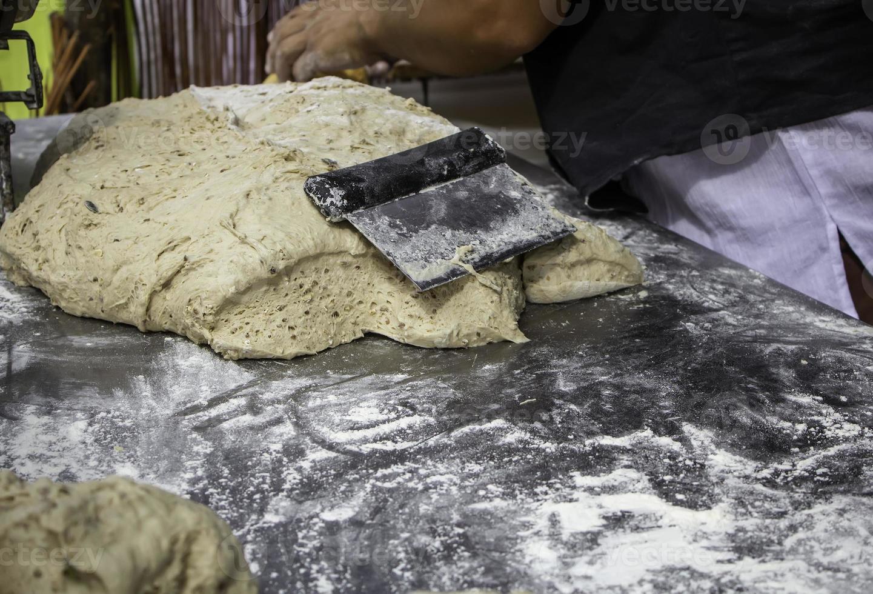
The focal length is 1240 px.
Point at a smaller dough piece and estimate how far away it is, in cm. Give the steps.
Location: (579, 265)
Edge pixels: (522, 276), (635, 257)
Size in pixels = √((635 − 522)² + (276 − 257)²) = 115 px
Physical size ≈ 7.3 cm
Distance from the camera = focal length × physical size ÷ size in pixels = 1240 × 7.3 ÷ 115 = 78.7 cm
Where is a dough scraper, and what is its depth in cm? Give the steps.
Location: (440, 206)
Edge pixels: (306, 193), (574, 230)
Size in pixels = √((574 − 306)² + (230 − 193)²) = 271 px
Physical size ≈ 16.3 cm
Distance from the camera = focal length × physical size ÷ size in pixels = 1240 × 16.3 ÷ 271 = 74.6 cm
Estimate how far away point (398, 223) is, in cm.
73.5
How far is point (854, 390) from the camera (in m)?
0.69
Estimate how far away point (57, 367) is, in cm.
70.8
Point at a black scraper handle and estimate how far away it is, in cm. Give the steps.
Location: (403, 173)
Edge pixels: (312, 199), (498, 145)
Size in pixels = √((498 − 312)² + (199 − 145)²) = 194 px
Physical size ≈ 11.9 cm
Distance from the camera = focal length × physical size ÷ size in pixels = 1240 × 11.9 ÷ 194 = 76.1 cm
